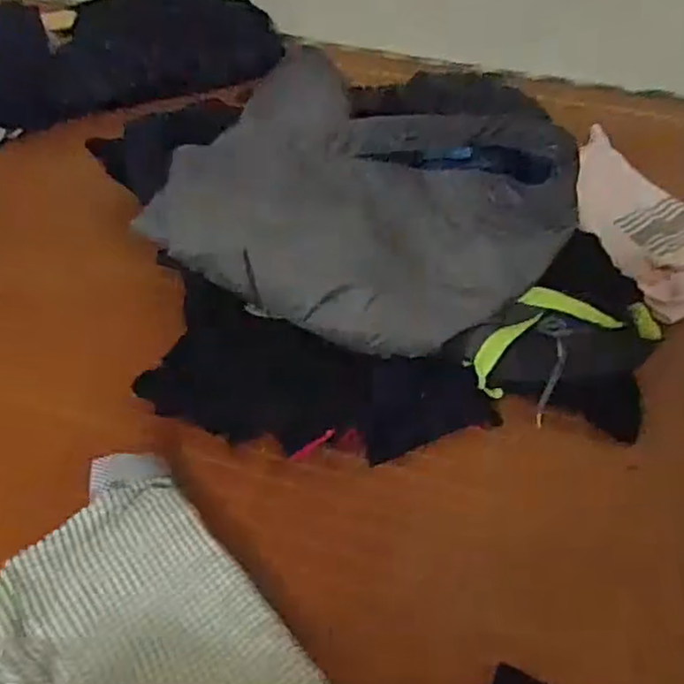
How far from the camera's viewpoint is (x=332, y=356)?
82.1cm

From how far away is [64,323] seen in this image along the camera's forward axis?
1.055m

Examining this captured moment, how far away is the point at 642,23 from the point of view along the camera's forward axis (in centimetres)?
186.8

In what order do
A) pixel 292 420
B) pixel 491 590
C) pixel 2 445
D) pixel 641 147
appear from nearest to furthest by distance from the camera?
1. pixel 491 590
2. pixel 292 420
3. pixel 2 445
4. pixel 641 147

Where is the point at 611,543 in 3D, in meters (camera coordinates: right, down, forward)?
(0.270, 0.202, 0.693)

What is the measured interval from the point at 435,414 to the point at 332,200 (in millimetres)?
280

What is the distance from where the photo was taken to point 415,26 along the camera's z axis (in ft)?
6.936

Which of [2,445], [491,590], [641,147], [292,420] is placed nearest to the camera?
[491,590]

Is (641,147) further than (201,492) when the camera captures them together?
Yes

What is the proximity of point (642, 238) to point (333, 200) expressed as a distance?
57.1cm

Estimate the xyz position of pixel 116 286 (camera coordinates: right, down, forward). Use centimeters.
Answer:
(-36.3, -8.9, 111.1)

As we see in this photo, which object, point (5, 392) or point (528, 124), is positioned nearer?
point (528, 124)

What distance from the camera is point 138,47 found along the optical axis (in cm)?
149.9

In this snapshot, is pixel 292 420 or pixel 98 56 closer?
pixel 292 420

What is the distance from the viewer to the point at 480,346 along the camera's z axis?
2.766 ft

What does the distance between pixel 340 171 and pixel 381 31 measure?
1.520 meters

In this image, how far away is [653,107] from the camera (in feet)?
4.953

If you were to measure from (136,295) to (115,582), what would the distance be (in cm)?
56.9

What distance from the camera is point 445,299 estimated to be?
2.739ft

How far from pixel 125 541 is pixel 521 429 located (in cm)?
45.6

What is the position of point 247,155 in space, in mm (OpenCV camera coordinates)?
(-108, -212, 785)

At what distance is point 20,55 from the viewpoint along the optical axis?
4.442ft

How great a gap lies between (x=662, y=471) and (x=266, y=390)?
462 mm
